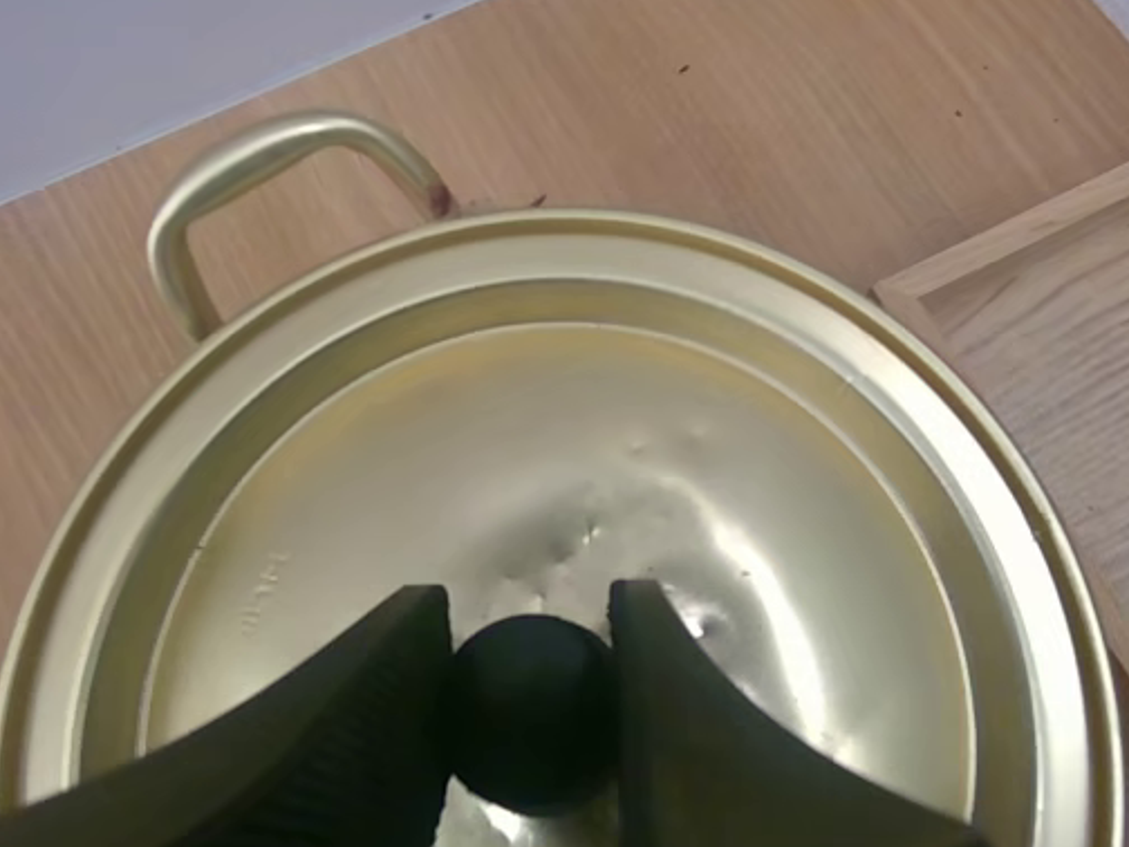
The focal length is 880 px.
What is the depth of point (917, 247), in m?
0.242
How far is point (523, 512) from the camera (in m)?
0.144
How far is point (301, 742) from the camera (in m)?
0.078
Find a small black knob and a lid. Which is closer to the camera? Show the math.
Small black knob: pixel (532, 697), depth ~ 11.6 cm
Lid: pixel (525, 408), depth ~ 14.9 cm
Comparison: 11.6 < 14.9
Answer: small black knob
